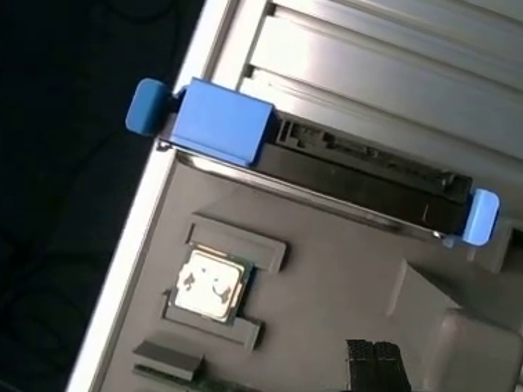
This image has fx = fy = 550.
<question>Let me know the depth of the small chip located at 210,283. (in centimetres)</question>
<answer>30.0 centimetres.</answer>
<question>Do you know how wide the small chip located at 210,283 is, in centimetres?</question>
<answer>3.6 centimetres.</answer>
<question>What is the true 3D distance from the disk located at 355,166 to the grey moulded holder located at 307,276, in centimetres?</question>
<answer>16.0 centimetres.</answer>
